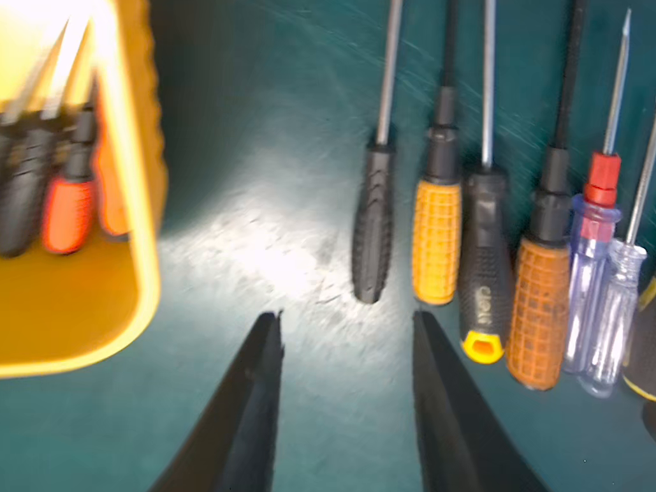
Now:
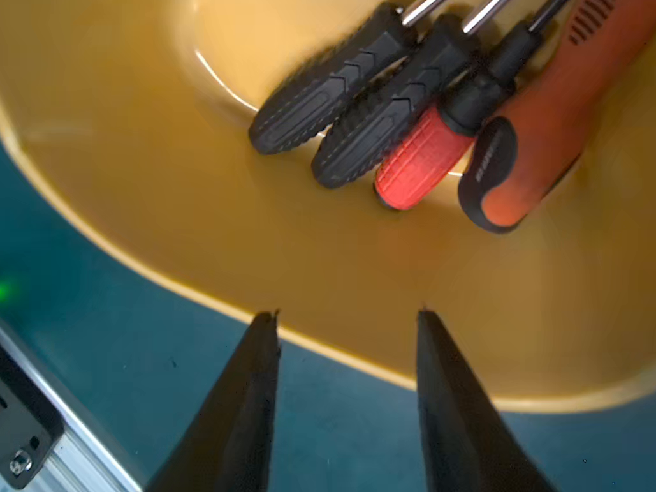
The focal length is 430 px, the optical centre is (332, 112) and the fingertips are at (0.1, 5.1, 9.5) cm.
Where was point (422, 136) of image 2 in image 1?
[55, 194]
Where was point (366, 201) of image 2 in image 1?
[41, 255]
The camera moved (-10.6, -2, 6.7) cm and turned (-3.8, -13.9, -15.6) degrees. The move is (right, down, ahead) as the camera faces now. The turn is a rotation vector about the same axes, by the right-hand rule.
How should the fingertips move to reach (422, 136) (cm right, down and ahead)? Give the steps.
In image 1: (55, 194)
Lens distortion: small
With the camera's turn undone = (55, 194) rotated by (3.8, 13.9, 15.6) degrees = (178, 102)
Disparity in x = 178 - 422 = -244 px
Pixels from centre = 178 - 332 = -154 px
Depth = (focal length * move right - pixels from centre * move ahead) / disparity = (430 * (-10.6) - (-154) * 6.7) / (-244) = (-4558 - (-1031.8)) / (-244) = -3526.2 / (-244) = 14.5 cm
Right of the camera = (x - centre x) * depth / focal length = (422 - 332) * 14.5 / 430 = 3.0 cm
Down from the camera = (y - centre y) * depth / focal length = (136 - 112) * 14.5 / 430 = 0.8 cm
From the fingertips = (right, down, depth) - fingertips = (3.0, 0.8, 14.5) - (0.1, 5.1, 9.5) = (2.9, -4.3, 5.0) cm
Between the fingers? no
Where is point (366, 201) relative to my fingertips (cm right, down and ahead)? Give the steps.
In image 1: (41, 255)
Lens distortion: small
With the camera's turn undone = (41, 255) rotated by (3.8, 13.9, 15.6) degrees = (156, 150)
Disparity in x = 156 - 366 = -210 px
Pixels from centre = 156 - 332 = -176 px
Depth = (focal length * move right - pixels from centre * move ahead) / disparity = (430 * (-10.6) - (-176) * 6.7) / (-210) = (-4558 - (-1179.2)) / (-210) = -3378.8 / (-210) = 16.1 cm
Right of the camera ≈ 1.3 cm
Down from the camera ≈ 3.1 cm
From the fingertips = (right, down, depth) - fingertips = (1.3, 3.1, 16.1) - (0.1, 5.1, 9.5) = (1.2, -2.0, 6.6) cm
Between the fingers? no
